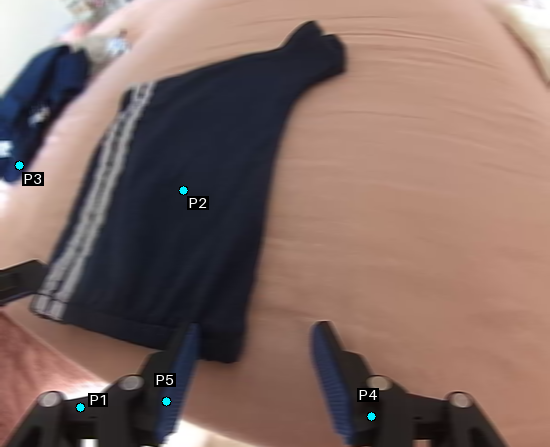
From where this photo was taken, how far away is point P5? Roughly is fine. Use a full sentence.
The range from the camera to point P5 is 65 millimetres.

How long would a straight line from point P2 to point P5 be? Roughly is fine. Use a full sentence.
The distance separating point P2 and point P5 is roughly 127 millimetres.

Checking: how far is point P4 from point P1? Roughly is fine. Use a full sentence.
Taking depth into account, point P4 and point P1 are 83 millimetres apart.

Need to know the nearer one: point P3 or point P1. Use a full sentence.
Of point P3 and point P1, the one in front from the camera's view is point P1.

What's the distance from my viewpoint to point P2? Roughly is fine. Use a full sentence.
Point P2 has a depth from the camera of 168 millimetres.

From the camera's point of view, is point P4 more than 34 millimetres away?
yes

